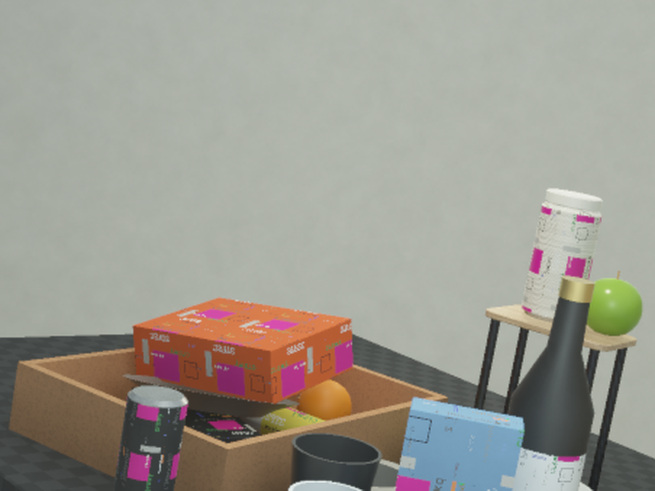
Between the surface at 110,342 and the box at 244,349, what's closest to the camera?
Options: the surface at 110,342 | the box at 244,349
the box at 244,349
Estimate the distance from the camera to the can at 147,465.
Options: 1153 cm | 528 cm | 111 cm | 242 cm
111 cm
Camera distance of the jar at 561,248?
Options: 144 cm | 240 cm | 87 cm
144 cm
Which is nearer to us in this shot, the surface at 176,332 or the surface at 210,465?
Options: the surface at 210,465 | the surface at 176,332
the surface at 210,465
Using depth, how far is the box at 244,349 from the can at 147,465?
Options: 27 cm | 40 cm
27 cm
What's the length of the vector from the jar at 561,248 to the surface at 352,387?
Options: 19 cm | 33 cm
33 cm
How far is the surface at 352,387 from where the picture was taken?
Options: 98 cm | 158 cm
158 cm
